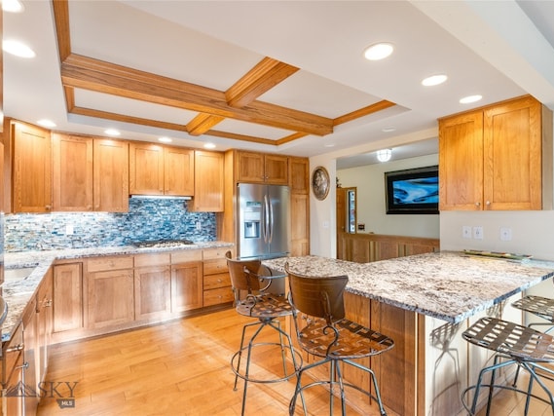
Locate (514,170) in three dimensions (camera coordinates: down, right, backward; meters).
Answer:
(-0.30, 1.91, -2.33)

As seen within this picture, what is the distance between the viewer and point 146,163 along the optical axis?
355 cm

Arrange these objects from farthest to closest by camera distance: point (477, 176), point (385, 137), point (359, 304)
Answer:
point (385, 137) → point (477, 176) → point (359, 304)

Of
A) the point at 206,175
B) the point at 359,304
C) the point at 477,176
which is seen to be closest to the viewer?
the point at 359,304

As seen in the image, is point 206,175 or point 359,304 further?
point 206,175

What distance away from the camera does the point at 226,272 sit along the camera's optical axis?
3850mm

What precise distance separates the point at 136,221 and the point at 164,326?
1.39 metres

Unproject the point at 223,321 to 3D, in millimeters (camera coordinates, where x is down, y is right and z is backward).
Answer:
(1378, -656, -3457)

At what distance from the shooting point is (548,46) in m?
1.87

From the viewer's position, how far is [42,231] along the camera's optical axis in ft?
10.3

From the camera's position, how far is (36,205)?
9.37ft

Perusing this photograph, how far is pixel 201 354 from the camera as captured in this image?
2.65 metres

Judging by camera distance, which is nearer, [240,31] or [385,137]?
[240,31]

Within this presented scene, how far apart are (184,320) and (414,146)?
4188 mm

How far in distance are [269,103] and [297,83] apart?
0.50 meters

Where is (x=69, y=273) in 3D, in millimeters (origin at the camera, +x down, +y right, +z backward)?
(670, -2131, -2877)

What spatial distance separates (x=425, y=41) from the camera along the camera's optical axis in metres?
1.52

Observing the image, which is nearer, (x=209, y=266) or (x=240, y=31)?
(x=240, y=31)

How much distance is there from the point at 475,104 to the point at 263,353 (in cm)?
285

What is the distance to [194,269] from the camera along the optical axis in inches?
143

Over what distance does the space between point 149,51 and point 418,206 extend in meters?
5.14

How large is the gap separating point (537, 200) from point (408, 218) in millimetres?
3546

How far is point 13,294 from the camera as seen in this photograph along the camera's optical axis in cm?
156
